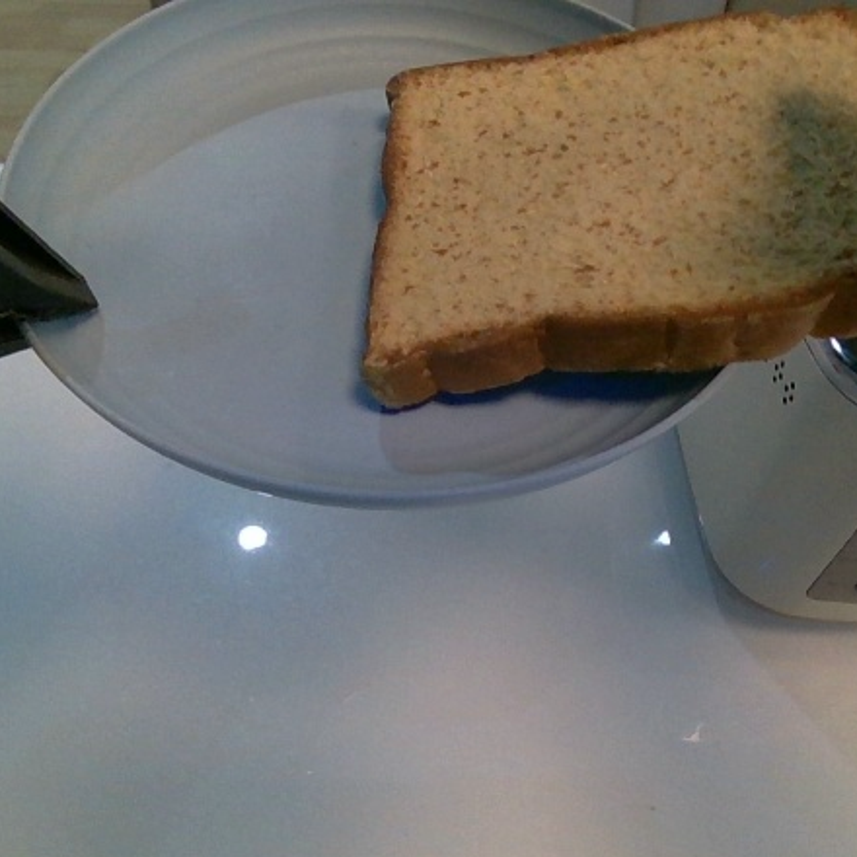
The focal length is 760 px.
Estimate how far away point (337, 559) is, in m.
0.471
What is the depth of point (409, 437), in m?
0.188
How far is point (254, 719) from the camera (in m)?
0.407
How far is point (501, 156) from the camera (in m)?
0.201
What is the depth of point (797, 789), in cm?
40.0
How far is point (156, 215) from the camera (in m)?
0.227
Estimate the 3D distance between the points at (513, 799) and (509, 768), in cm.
3.6
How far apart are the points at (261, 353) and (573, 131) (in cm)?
10.1
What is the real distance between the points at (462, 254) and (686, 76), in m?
0.080
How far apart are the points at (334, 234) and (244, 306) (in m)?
0.037
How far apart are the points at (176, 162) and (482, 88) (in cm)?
9.5
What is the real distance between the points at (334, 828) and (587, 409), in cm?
29.9
